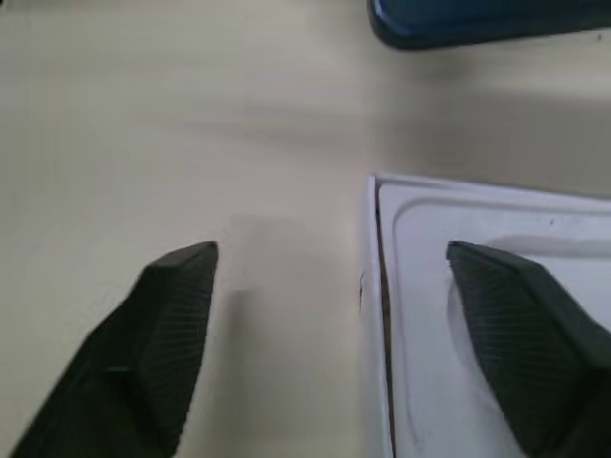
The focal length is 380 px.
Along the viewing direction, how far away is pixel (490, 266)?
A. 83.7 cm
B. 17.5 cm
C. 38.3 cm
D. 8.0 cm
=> D.
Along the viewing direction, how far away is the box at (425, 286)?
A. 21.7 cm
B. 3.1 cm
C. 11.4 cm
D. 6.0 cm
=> C.
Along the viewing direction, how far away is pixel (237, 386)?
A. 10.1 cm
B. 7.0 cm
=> A.
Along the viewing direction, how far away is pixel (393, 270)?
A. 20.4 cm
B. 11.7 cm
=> B.
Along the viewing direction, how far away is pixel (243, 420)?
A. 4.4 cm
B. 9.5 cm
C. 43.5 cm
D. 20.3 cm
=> B.
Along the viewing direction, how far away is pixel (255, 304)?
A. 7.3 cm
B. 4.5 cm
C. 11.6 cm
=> C.
